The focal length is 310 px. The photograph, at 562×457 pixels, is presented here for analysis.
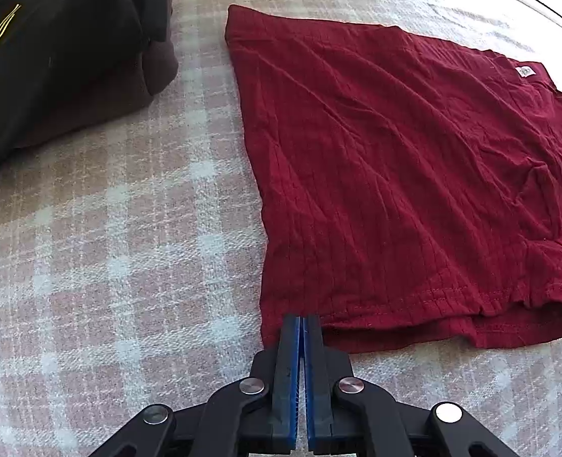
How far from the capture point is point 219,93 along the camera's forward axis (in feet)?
0.57

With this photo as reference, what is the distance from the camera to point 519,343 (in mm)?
137

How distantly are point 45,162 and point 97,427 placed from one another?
5.91 inches

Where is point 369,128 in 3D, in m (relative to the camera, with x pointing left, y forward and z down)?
(-0.050, 0.169, -0.058)

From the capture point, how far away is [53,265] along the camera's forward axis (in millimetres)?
129

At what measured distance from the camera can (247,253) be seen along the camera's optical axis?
0.14 meters

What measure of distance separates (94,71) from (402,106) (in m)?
0.18

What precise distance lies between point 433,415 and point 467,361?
0.339 feet

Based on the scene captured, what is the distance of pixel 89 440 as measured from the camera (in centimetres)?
10.2

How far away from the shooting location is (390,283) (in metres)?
0.14

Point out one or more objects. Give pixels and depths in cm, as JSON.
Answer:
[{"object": "red shirt", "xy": [408, 181], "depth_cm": 16.0}]

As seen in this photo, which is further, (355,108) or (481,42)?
(481,42)

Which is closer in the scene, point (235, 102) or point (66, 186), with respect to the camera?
point (66, 186)

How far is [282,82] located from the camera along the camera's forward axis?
0.17 metres

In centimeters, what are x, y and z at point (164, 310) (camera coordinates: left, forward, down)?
(5.3, 13.0, 3.6)

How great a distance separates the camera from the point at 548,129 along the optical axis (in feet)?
0.67

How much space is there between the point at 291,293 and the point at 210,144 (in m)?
0.09

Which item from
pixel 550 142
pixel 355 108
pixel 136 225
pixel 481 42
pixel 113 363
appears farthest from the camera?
pixel 481 42
